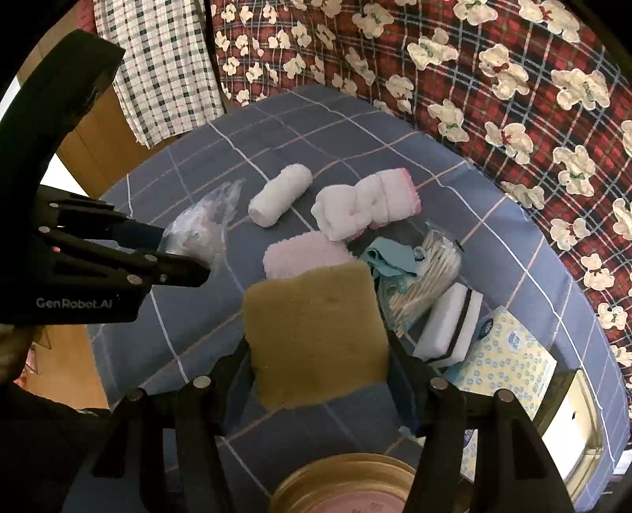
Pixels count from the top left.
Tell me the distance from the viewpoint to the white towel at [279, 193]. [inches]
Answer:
9.5 in
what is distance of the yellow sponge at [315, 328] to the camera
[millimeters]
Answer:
102 mm
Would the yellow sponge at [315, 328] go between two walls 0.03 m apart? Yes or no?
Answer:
no
